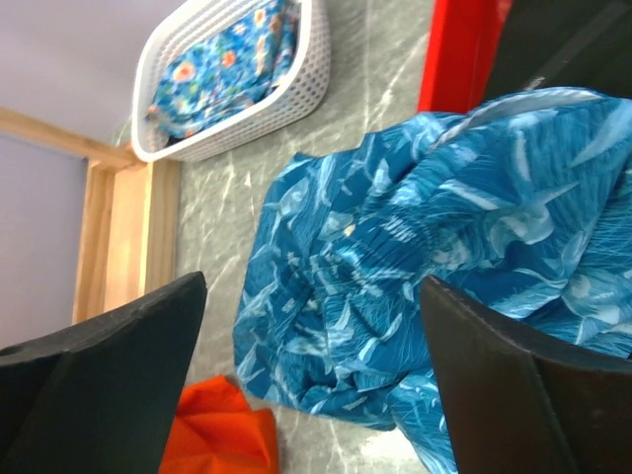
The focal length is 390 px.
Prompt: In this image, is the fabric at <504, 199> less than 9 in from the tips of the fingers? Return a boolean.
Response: true

